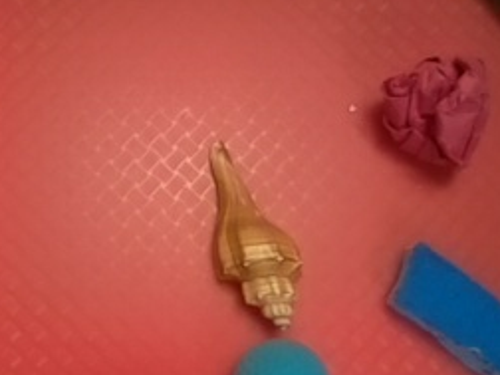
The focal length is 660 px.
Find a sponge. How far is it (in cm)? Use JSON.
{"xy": [465, 314], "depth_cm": 28.4}
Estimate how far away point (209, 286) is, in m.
0.29
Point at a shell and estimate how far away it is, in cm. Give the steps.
Pixel: (252, 243)
Edges: (215, 261), (270, 222)
Span in pixels = √((270 - 215)² + (261 - 222)²) = 67 px
Actual span ≈ 2.9 cm
Depth = focal length · actual span / span in pixels = 660 · 2.9 / 67 = 28.6 cm
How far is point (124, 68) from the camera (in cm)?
30.1
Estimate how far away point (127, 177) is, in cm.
29.6
